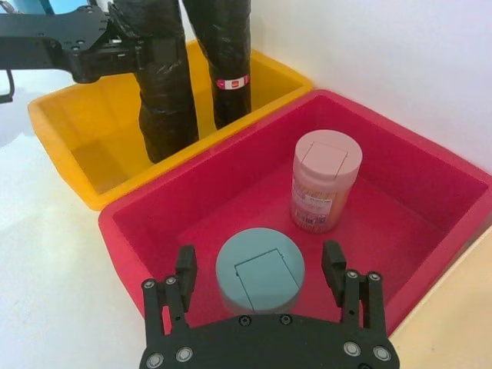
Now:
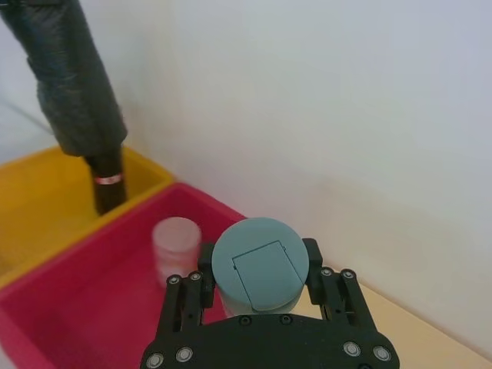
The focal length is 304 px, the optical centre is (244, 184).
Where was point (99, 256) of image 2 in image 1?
[221, 175]
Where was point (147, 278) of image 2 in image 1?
[277, 211]
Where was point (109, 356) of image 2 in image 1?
hidden
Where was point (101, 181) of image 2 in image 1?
[224, 84]
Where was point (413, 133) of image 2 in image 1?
out of view
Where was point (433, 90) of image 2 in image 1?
out of view
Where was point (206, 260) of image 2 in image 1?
on the gripper
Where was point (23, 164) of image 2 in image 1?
hidden
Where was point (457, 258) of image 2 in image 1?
out of view
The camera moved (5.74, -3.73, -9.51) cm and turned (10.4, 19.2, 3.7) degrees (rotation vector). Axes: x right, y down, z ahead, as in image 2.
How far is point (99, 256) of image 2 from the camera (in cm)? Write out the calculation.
In image 1: (221, 175)
Lens distortion: small
With the camera's turn undone = (221, 175) rotated by (-10.4, -19.2, -3.7) degrees = (112, 238)
Shift in y = 238 - 256 = -18 px
Pixels from centre = 238 - 184 = 54 px
Depth = (focal length * move down - pixels from centre * move ahead) / shift = (304 * (-3.73) - 54 * (-9.51)) / (-18) = (-1133.92 - (-513.54)) / (-18) = -620.38 / (-18) = 34.5 cm
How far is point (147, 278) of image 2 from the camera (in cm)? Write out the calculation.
In image 1: (277, 211)
Lens distortion: small
With the camera's turn undone = (277, 211) rotated by (-10.4, -19.2, -3.7) degrees = (177, 271)
Shift in x = 177 - 147 = 30 px
Pixels from centre = 177 - 244 = -67 px
Depth = (focal length * move right - pixels from centre * move ahead) / shift = (304 * 5.74 - (-67) * (-9.51)) / 30 = (1744.96 - 637.17) / 30 = 1107.79 / 30 = 36.9 cm
